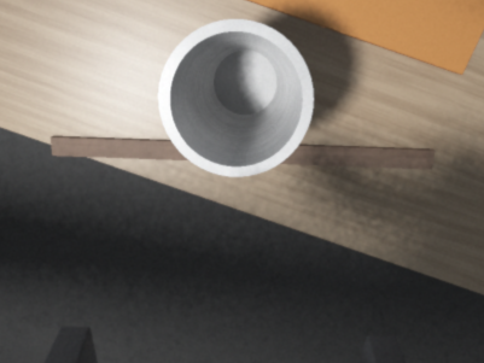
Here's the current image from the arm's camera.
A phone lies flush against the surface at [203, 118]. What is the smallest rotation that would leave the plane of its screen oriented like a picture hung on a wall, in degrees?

6 degrees.

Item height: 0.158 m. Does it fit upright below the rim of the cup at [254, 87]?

Nope.

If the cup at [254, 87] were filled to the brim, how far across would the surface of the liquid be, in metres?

0.060 m.

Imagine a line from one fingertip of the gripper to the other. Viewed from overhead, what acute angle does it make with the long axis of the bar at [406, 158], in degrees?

1 degree.

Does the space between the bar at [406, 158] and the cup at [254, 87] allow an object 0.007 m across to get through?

Yep.

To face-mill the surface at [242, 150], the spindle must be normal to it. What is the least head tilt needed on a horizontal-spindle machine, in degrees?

5 degrees.

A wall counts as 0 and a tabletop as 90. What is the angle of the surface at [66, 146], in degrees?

90 degrees.

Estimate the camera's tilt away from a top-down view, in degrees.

17 degrees.

